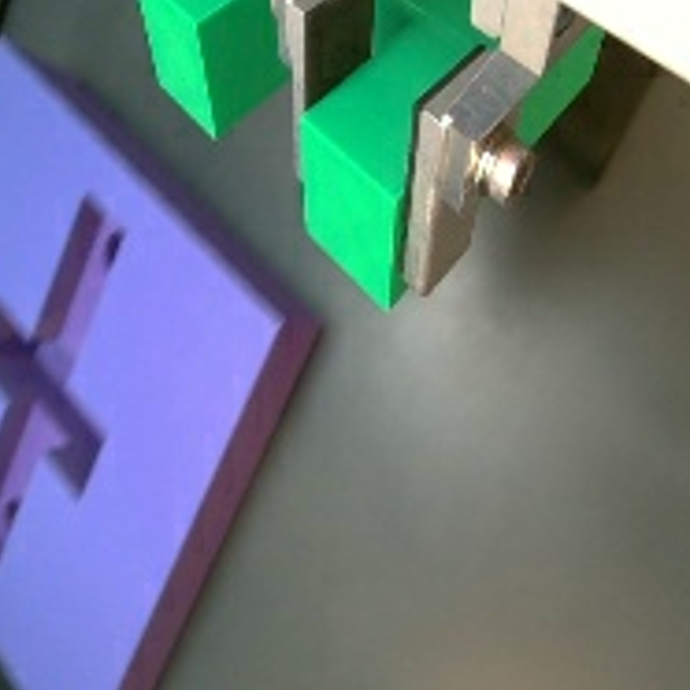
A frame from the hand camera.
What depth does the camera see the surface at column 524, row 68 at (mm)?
About 116mm
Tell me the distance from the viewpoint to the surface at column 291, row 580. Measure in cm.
About 34cm
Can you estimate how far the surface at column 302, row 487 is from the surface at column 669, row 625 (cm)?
About 19cm
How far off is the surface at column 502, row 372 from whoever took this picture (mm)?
About 291mm
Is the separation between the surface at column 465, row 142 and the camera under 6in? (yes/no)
Yes
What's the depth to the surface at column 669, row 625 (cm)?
About 27cm
